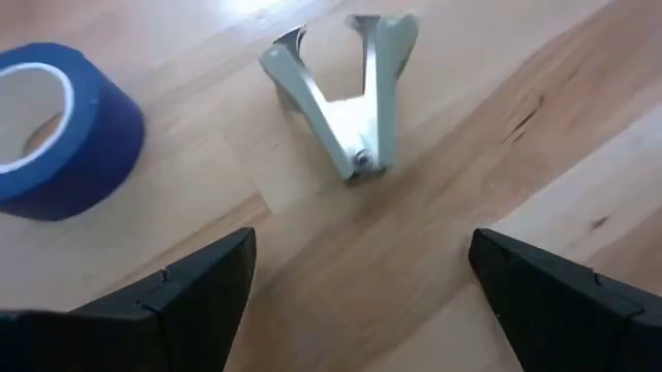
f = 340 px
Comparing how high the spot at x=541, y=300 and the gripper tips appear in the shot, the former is lower.
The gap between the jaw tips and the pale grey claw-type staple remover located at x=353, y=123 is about 0.040 m.
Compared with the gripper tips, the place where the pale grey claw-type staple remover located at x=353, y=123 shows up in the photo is higher.
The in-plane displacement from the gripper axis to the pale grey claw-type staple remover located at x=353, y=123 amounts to 0.004 m to the left and 0.038 m up.
